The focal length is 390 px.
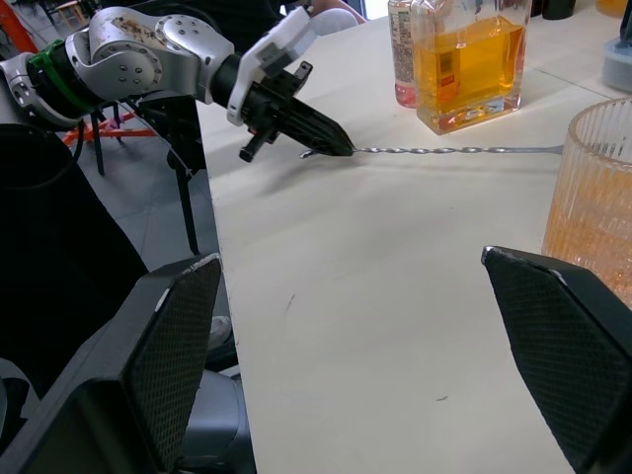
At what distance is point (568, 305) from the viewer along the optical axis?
2.72 inches

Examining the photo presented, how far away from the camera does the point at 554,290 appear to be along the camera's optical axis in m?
0.073

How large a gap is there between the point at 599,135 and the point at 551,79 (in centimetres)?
26.2

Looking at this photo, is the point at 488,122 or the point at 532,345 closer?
the point at 532,345

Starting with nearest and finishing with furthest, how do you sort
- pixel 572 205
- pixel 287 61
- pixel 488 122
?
pixel 572 205 < pixel 287 61 < pixel 488 122

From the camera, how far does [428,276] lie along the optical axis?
0.255m

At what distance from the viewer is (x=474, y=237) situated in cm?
27.2

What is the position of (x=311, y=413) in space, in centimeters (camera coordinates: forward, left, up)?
(20.3, 0.2, -9.4)

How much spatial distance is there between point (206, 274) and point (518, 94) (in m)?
0.383

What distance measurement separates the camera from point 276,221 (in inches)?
12.84

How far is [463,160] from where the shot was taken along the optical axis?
1.122ft

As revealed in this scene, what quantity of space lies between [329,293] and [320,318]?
20 millimetres

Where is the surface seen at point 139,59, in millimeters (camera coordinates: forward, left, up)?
(318, 146, 144)

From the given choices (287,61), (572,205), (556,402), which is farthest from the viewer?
(287,61)

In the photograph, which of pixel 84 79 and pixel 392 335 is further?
pixel 84 79

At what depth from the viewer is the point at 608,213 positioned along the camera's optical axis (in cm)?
18.5

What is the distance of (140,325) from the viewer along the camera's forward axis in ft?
0.207

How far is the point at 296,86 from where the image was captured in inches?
13.44

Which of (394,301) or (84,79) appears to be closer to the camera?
(394,301)

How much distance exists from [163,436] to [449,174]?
0.312 m

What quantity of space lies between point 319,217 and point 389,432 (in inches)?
6.90

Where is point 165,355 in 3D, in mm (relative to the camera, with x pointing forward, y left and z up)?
(67, 26, -21)

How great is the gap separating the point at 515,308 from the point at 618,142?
18.0cm
